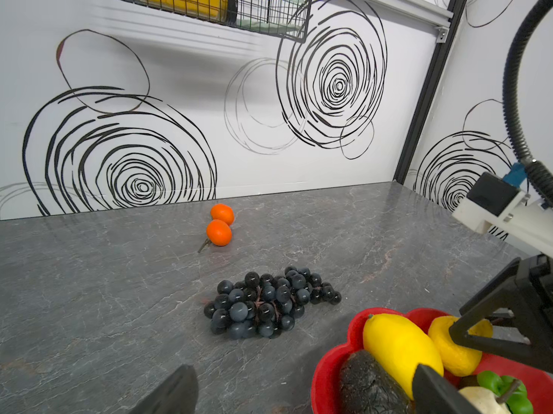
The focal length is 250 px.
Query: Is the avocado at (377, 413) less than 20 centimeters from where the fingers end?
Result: yep
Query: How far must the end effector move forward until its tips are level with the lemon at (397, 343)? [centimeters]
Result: 10.5 centimeters
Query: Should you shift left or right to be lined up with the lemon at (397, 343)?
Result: right
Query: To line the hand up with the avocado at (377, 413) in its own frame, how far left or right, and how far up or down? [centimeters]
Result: right by 5.6 centimeters, down by 12.1 centimeters
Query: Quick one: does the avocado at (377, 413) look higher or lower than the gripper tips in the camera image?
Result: lower
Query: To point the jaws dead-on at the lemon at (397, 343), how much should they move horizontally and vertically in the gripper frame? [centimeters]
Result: right by 8.6 centimeters, down by 10.8 centimeters
